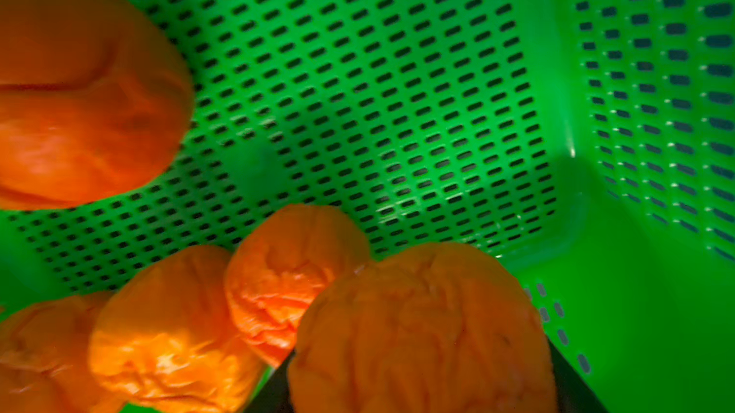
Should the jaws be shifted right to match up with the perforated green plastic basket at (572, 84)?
yes
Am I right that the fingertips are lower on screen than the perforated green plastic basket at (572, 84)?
Yes.
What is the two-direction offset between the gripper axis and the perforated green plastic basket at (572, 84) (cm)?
Right 6.9 cm / up 5.5 cm.
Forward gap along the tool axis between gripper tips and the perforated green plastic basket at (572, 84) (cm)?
About 8.7 cm.
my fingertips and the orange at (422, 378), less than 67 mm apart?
yes
